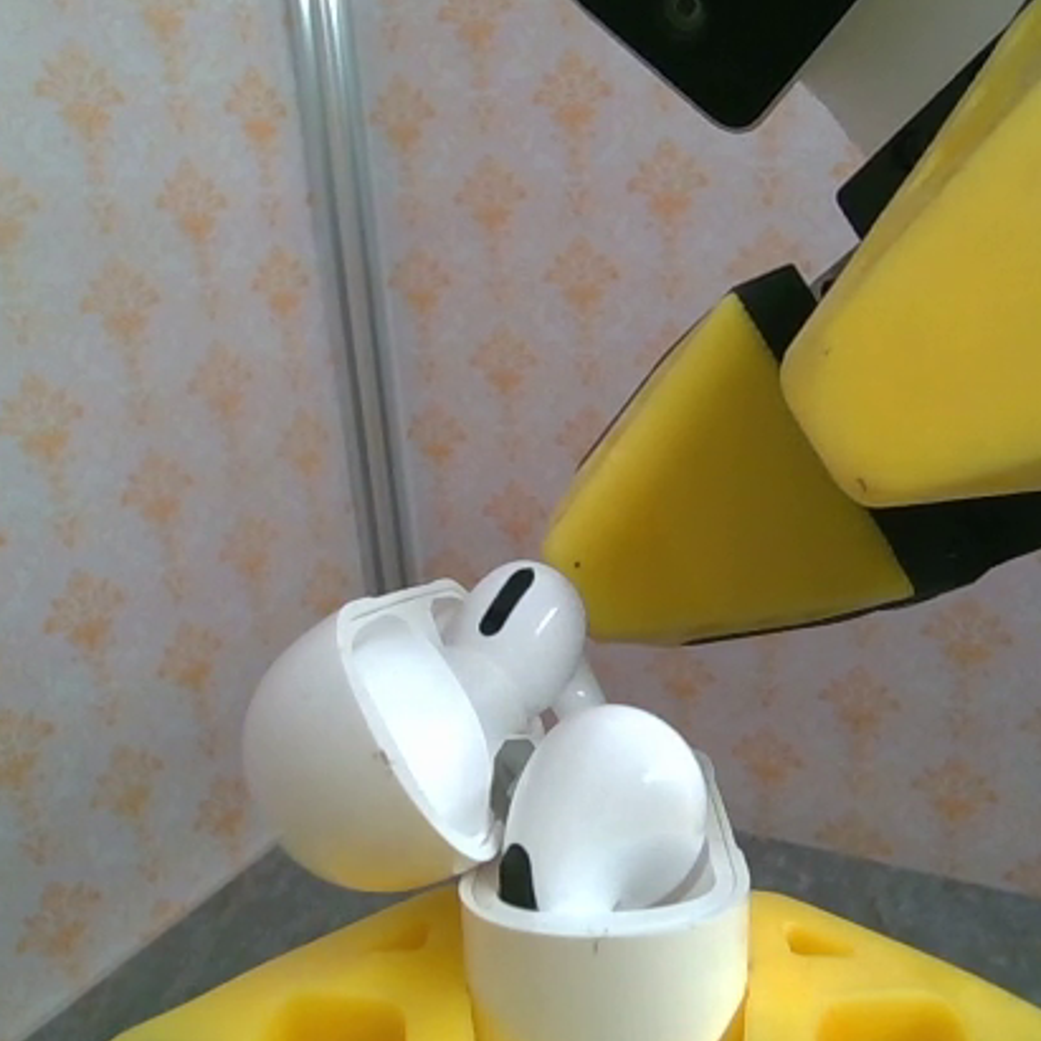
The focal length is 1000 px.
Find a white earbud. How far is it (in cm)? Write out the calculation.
Location: (606, 811)
Edges: (513, 803), (706, 815)
Span in pixels = sqrt((706 - 513)^2 + (815 - 803)^2) = 193 px
Actual span ≈ 1.4 cm
Distance from the camera = focal length * actual span / span in pixels = 1000 * 1.4 / 193 = 7.3 cm
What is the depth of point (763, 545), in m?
0.15
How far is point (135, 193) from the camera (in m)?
0.63
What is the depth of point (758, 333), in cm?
15.8
